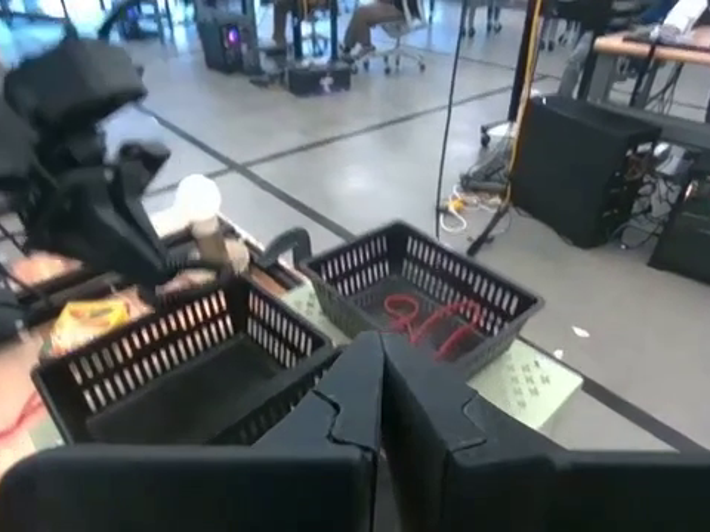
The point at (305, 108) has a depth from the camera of 4.2 m.
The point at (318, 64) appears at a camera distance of 4.6 m.
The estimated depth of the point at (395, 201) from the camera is 2.8 m.
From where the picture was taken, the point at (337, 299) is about 0.3 m away.
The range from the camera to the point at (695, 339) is 1.9 m.
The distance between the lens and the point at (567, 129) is 2.2 m.
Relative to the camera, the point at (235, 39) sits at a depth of 5.0 m.
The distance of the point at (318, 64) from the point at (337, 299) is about 4.7 m.
